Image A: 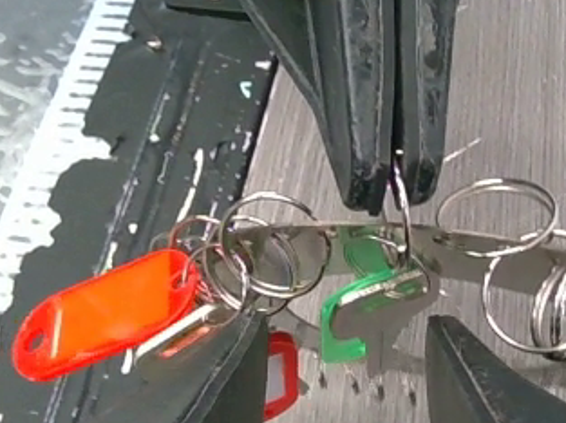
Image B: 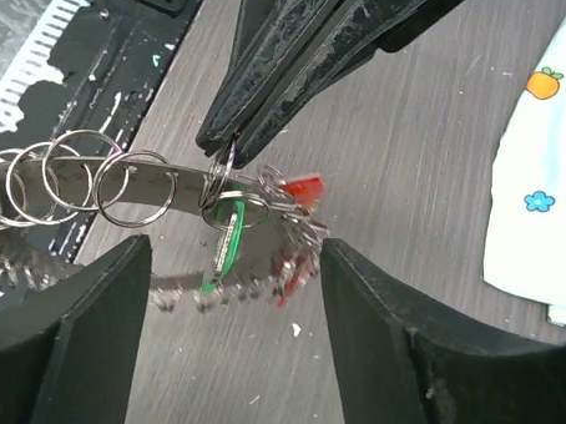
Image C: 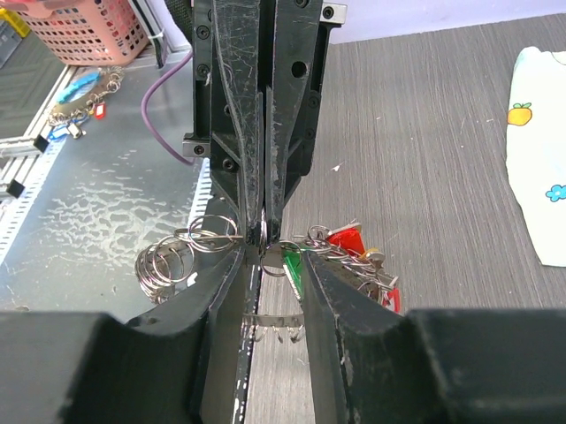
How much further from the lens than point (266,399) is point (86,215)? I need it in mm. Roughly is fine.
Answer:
204 mm
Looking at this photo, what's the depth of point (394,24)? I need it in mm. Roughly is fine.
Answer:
688 mm
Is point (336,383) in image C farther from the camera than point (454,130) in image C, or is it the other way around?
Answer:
point (454,130) in image C
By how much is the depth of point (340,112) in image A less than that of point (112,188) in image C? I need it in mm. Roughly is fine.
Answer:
502 mm
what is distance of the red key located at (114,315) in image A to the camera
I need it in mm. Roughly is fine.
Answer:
153 mm
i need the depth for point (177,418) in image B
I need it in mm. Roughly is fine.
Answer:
374 mm
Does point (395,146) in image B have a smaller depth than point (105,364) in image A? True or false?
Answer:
false
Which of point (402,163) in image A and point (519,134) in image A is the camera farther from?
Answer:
point (519,134) in image A
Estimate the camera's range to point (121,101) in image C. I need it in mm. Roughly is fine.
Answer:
756 mm
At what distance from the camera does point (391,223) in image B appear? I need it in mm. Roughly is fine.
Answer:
465 mm
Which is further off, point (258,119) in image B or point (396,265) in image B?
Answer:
point (396,265) in image B
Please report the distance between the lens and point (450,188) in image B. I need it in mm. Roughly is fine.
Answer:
492 mm
